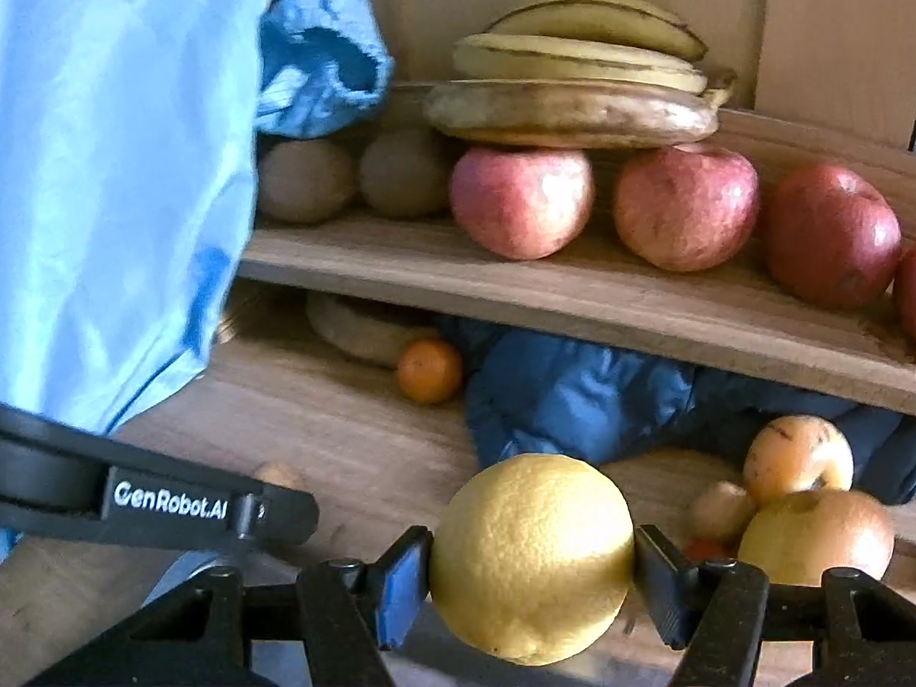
Q1. Imagine sliding the yellow lemon located at (532,544) to where the pale round fruit located at (794,452) is: how far left/right, up/down and forward/back does it go, by the camera's axes? Report lengths in mm.
A1. 102mm right, 9mm up and 89mm forward

Q2. Compared with the dark blue cloth located at (541,393), is the yellow lemon closer to the camera or farther from it?
A2. closer

Q3. When the pale round fruit located at (794,452) is moved to the dark blue cloth located at (541,393), does it go right or left in the photo?
A3. left

Q4. To head to the yellow lemon, should the dark blue cloth located at (541,393) move down or up in the image?
A4. down

Q5. Is the yellow lemon too big across to fit between gripper fingers set to 60mm? True or false?
A5. false

